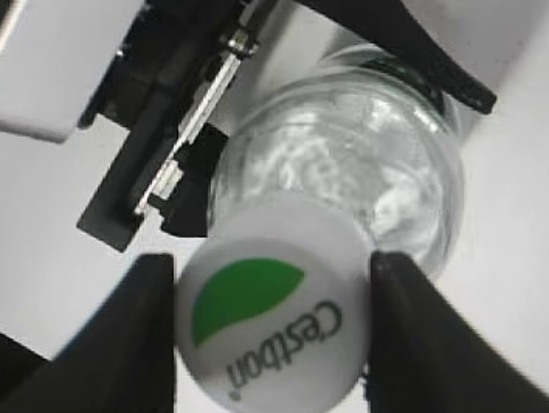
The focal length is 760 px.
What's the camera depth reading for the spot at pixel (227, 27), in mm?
207 mm from the camera.

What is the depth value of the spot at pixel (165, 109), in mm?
Close to 213 mm.

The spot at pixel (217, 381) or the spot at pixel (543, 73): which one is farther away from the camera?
Probably the spot at pixel (543, 73).

